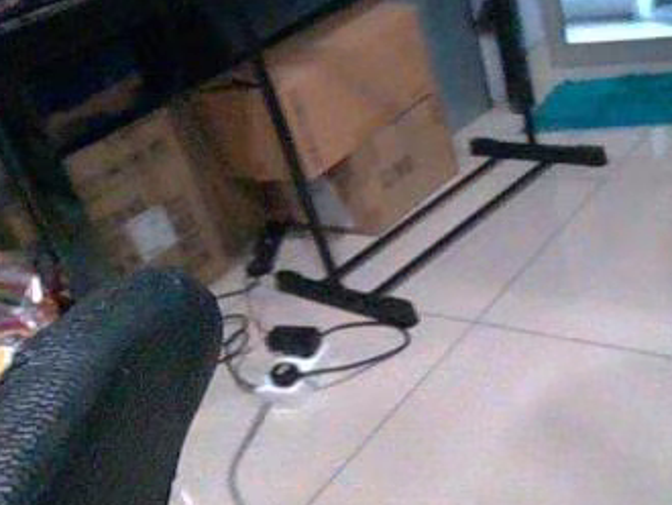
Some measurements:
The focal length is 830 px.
**Question:** How far off is point <168, 212> from whoever took this picture? Answer in feet. Round it.
**Answer:** roughly 5ft

**Question:** How far off is point <288, 326> from whoever took this picture? Answer in feet. Round it.
**Answer:** roughly 5ft

**Question:** How far off is point <288, 422> from whoever took this picture? Answer in feet. Round it.
**Answer:** roughly 4ft

**Question:** How far off is point <41, 255> from whoever took this picture? Answer in feet. Round it.
**Answer:** roughly 4ft

